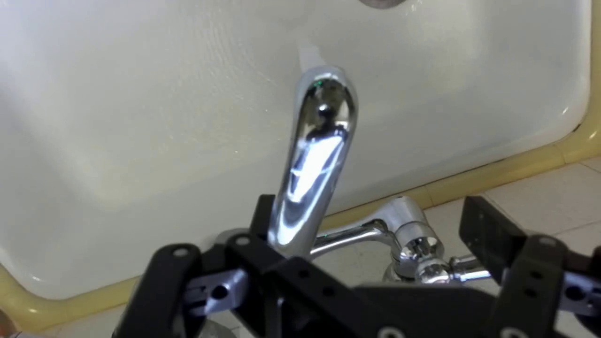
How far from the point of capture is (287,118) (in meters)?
0.532

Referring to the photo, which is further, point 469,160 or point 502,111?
point 502,111

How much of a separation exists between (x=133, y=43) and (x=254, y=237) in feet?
1.518

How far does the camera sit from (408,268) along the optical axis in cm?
22.9

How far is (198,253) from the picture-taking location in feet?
0.353

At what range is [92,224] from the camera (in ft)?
1.730

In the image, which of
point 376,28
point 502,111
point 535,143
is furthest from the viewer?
point 376,28

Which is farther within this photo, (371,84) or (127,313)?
(371,84)

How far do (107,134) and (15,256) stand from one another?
0.196 metres

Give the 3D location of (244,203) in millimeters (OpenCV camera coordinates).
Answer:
(-78, 44, 459)

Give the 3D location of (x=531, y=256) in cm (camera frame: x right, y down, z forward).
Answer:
(6.9, 2.6, 10.5)

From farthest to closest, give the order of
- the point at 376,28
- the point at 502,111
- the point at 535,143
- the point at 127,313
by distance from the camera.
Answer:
the point at 376,28 → the point at 502,111 → the point at 535,143 → the point at 127,313

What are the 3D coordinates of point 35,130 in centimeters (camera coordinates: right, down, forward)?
(-38.6, -5.8, 49.8)

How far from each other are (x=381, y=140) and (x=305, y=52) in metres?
0.168

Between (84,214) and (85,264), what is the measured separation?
98 mm

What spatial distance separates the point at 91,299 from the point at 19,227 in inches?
5.26

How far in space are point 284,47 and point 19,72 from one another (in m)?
0.366

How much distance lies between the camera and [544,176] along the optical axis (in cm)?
38.7

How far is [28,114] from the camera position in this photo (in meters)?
0.490

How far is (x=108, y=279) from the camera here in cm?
45.0

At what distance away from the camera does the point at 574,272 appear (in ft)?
0.360

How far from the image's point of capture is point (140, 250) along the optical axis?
459mm

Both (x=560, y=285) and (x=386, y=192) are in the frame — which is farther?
(x=386, y=192)
